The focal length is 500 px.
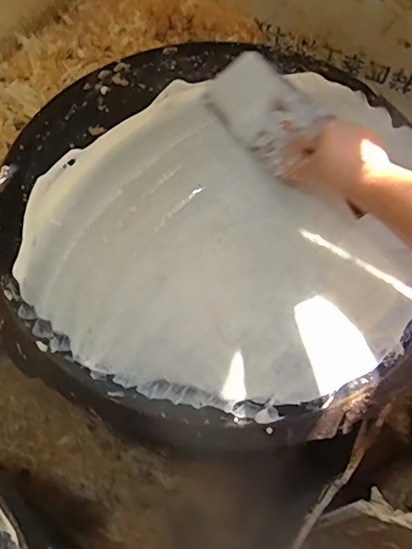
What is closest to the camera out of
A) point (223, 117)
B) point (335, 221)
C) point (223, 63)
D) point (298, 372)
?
point (298, 372)

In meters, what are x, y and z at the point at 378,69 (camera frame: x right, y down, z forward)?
(0.331, -0.395, 0.990)

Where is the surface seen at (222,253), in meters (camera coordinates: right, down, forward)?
(0.020, -0.025, 0.623)

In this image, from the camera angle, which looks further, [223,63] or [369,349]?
[223,63]

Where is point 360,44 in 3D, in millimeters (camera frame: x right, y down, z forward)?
(289, -433, 964)

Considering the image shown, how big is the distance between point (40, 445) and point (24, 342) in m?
0.622

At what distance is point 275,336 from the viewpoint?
583 mm

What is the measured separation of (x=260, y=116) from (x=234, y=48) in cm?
18.1

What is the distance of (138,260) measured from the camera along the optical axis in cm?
61.8

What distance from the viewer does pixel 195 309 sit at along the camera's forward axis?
59.1cm

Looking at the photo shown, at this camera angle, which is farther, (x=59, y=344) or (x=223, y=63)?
(x=223, y=63)

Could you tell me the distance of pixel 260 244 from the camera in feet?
2.075

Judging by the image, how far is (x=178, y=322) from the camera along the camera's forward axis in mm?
585

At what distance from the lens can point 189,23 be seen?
38.88 inches

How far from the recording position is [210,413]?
1.788ft

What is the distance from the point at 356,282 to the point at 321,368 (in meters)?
0.119

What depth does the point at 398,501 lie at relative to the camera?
988 millimetres

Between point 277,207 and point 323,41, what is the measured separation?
515 mm

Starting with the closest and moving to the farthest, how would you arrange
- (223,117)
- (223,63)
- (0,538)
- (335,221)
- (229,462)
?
(0,538) → (335,221) → (223,117) → (223,63) → (229,462)

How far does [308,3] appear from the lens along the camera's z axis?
3.082ft

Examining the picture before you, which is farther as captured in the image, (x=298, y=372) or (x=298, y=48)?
(x=298, y=48)

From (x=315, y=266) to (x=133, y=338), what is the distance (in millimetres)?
241
